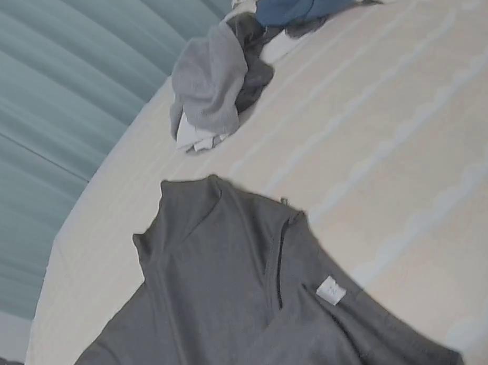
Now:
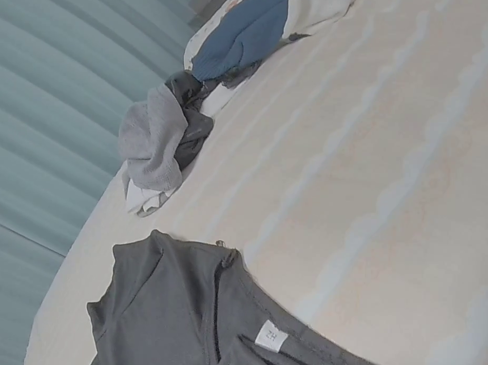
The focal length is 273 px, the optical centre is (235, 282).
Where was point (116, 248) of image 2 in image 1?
[164, 183]
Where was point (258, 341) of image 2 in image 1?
[319, 292]
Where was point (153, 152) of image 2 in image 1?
[213, 95]
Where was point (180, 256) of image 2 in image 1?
[244, 205]
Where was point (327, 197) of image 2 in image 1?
[392, 183]
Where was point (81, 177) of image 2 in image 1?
[107, 98]
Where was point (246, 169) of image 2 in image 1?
[313, 133]
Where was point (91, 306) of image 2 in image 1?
[136, 237]
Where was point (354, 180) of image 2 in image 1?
[418, 175]
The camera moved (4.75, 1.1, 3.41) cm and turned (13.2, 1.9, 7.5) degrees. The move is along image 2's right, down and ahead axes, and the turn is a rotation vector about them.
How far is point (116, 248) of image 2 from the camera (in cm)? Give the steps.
Match in image 1: (164, 183)
Lens distortion: too large to triangulate
Estimated depth ≈ 42.7 cm
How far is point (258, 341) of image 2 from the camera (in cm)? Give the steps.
Match in image 1: (319, 292)
Lens distortion: small
Corrected for the turn = (319, 292) rotated by (-13.2, -1.9, -7.5) degrees = (316, 345)
Parallax in x = 316 - 258 = 58 px
Pixels from centre = 316 - 235 = 81 px
Depth = (focal length · move right - pixels from centre · move ahead) / parallax = (273 · 4.75 - 81 · 3.41) / 58 = (1296.75 - 276.21) / 58 = 1020.54 / 58 = 17.6 cm
